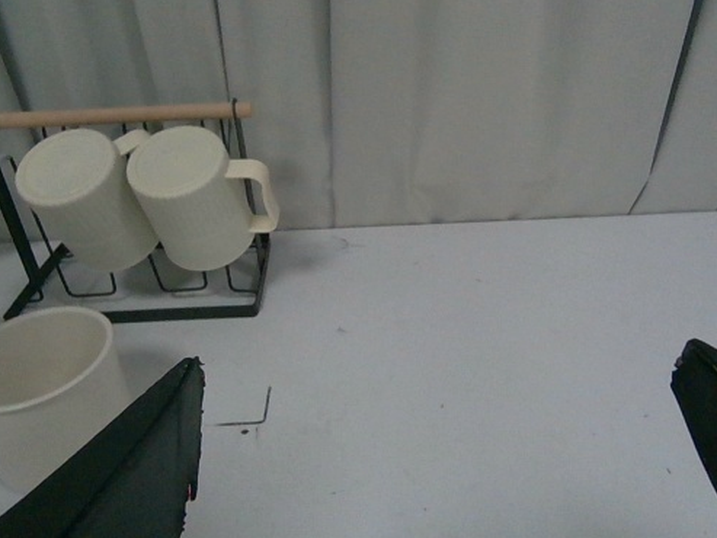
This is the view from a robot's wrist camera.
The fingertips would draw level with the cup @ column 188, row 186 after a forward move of 12 inches.
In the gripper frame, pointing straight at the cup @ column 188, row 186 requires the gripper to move down.
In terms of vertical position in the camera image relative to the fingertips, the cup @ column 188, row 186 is further up.
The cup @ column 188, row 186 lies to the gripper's left.
